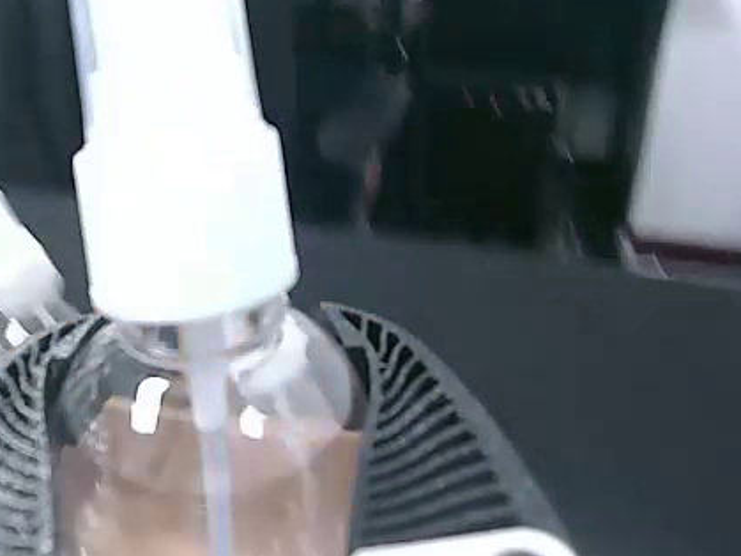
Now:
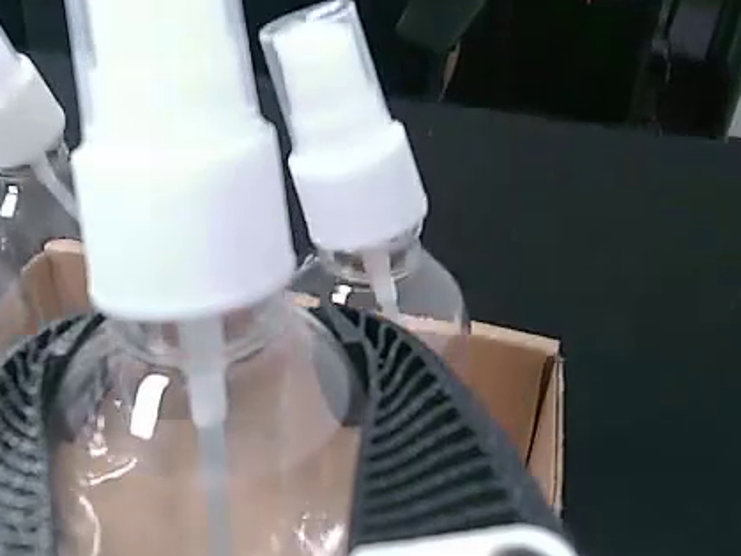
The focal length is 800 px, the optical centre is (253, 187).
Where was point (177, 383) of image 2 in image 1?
moved
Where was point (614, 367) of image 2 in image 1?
hidden
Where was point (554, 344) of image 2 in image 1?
hidden
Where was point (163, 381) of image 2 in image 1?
moved
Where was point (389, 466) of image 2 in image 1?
on the gripper
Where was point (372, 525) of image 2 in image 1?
on the gripper
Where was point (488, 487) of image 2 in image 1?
on the gripper
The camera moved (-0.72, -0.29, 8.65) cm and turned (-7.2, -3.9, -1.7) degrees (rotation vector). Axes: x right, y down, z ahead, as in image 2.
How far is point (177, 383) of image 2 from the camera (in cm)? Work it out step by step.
Same point in image 1: it moved, so can't triangulate
Depth ≈ 10.1 cm
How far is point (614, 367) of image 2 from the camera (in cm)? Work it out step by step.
Same point in image 1: hidden, so can't triangulate
Depth ≈ 24.8 cm
